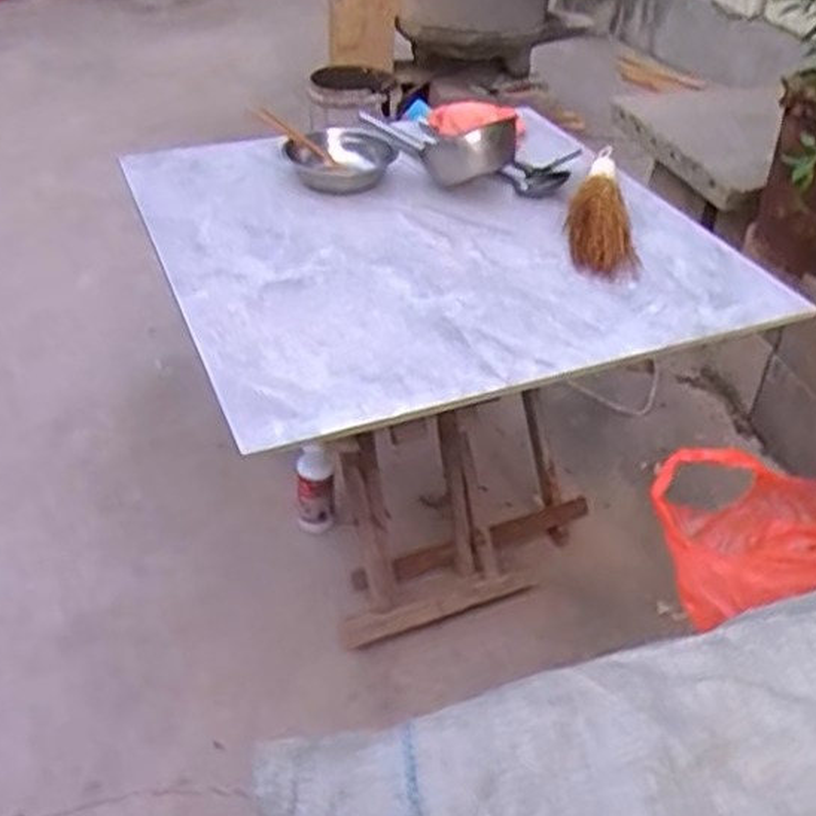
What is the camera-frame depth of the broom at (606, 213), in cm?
138.0
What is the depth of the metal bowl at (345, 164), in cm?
145.4
